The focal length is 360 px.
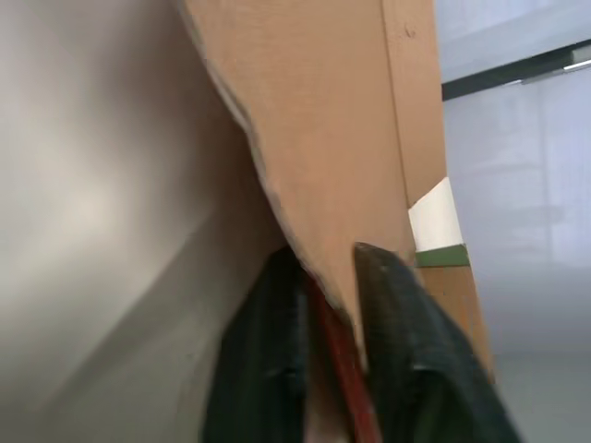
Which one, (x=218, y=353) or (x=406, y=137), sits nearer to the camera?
(x=218, y=353)

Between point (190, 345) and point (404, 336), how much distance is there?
0.049m

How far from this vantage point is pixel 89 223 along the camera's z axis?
0.071m

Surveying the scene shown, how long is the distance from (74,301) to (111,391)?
2.0cm

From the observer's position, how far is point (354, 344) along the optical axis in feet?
0.268

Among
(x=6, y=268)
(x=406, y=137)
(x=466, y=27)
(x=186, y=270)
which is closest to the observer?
(x=6, y=268)

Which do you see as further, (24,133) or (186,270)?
(186,270)

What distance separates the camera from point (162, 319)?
8.0 cm

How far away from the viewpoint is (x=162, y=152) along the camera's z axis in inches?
3.24

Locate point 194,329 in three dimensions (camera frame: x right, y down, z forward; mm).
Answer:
(-24, 25, 85)

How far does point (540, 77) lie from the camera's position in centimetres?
80.8

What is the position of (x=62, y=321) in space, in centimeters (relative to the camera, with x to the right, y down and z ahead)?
(-4.3, 1.8, 6.6)

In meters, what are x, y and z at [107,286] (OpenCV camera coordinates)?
(-0.038, 0.013, 0.073)

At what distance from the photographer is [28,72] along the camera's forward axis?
65 mm

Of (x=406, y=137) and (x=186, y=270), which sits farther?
(x=406, y=137)

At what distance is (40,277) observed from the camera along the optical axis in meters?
0.063

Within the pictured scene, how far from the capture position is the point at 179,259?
0.084m

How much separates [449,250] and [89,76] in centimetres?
28.8

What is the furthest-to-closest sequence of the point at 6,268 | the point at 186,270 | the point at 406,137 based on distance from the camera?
the point at 406,137, the point at 186,270, the point at 6,268

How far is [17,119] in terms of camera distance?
0.063 meters
